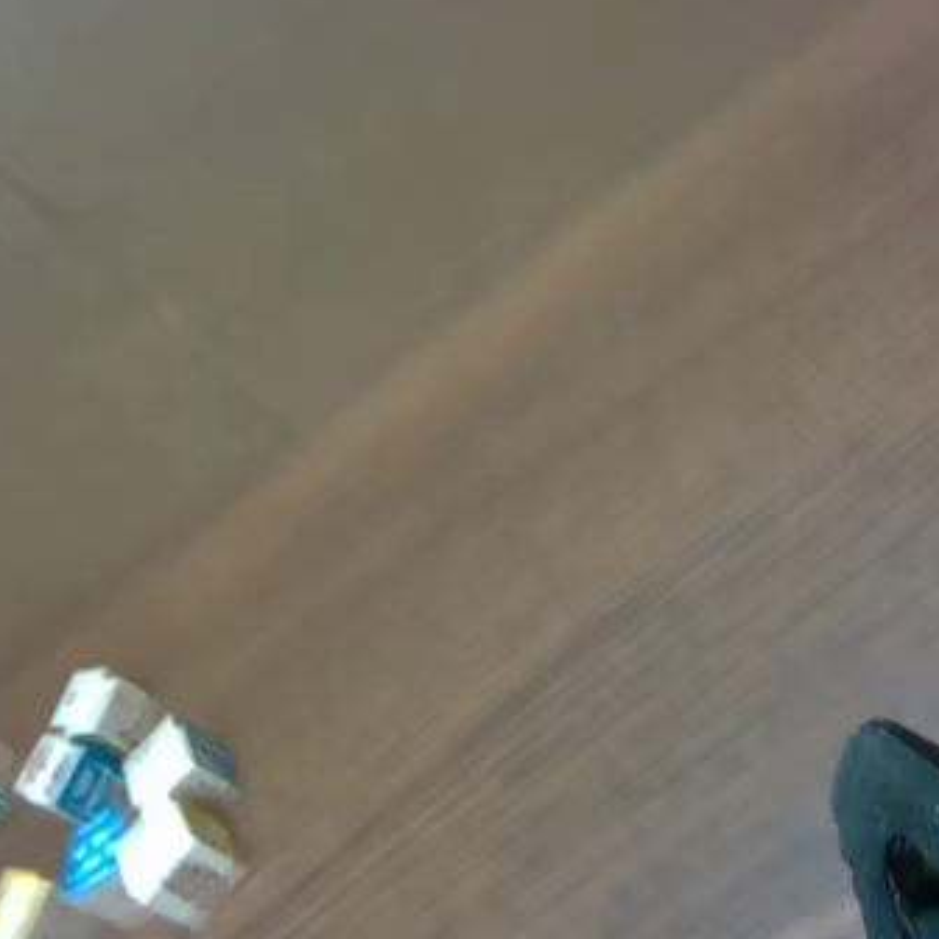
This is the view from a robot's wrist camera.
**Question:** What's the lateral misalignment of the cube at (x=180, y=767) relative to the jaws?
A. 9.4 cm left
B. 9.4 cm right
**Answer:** A

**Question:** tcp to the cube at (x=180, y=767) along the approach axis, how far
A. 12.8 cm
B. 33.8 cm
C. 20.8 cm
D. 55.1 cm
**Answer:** C

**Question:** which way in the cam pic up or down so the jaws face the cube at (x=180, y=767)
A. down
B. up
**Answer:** A

